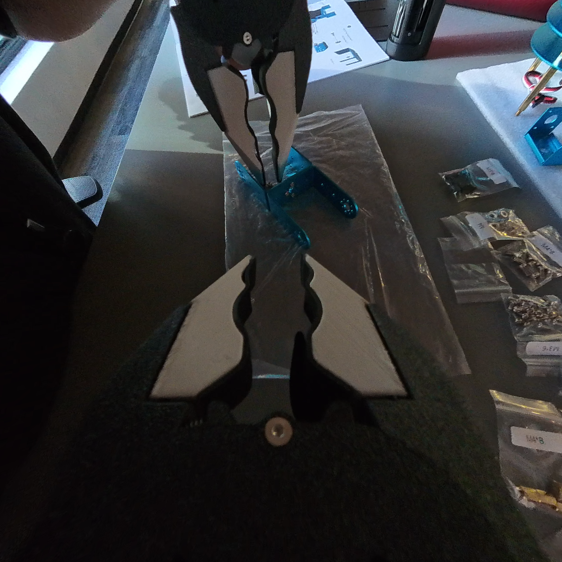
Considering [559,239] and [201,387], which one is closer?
[201,387]

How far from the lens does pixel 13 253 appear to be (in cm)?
18.2

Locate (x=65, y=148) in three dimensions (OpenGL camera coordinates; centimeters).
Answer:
(-144.3, 88.5, -157.9)

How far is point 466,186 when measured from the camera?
22.5 cm

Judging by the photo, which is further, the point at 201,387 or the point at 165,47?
the point at 165,47

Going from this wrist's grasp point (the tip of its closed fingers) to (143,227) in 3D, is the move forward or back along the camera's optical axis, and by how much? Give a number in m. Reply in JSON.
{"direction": "forward", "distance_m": 0.100}

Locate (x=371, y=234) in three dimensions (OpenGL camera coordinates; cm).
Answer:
(8.4, 4.3, -21.9)

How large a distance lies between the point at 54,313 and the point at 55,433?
0.095m

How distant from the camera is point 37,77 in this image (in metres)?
1.428

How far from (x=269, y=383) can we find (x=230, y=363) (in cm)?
11.8

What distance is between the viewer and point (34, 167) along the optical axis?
216 millimetres

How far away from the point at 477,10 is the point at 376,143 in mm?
316

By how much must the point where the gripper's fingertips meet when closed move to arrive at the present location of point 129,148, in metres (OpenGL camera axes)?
(-0.197, 0.158, -0.156)

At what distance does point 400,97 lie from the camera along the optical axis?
0.953 feet

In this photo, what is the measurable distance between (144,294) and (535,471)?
0.304 meters

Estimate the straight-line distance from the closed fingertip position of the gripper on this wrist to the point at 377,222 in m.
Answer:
0.123

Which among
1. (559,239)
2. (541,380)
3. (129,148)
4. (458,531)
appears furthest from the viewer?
(129,148)

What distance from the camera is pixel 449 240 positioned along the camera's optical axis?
0.207 meters

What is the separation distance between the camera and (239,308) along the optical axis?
9.6 centimetres

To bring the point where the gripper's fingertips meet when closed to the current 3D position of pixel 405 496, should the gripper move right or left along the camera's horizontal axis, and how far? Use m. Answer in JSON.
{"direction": "right", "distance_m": 0.023}

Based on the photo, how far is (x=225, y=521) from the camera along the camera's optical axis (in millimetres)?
40

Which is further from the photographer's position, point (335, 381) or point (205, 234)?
point (205, 234)

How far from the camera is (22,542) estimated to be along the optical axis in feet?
0.504

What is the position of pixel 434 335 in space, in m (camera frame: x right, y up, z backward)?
(0.115, -0.041, -0.177)

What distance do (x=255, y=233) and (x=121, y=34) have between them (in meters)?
3.228

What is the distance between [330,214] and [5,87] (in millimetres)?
2240

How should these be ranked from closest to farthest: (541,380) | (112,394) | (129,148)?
(112,394) < (541,380) < (129,148)
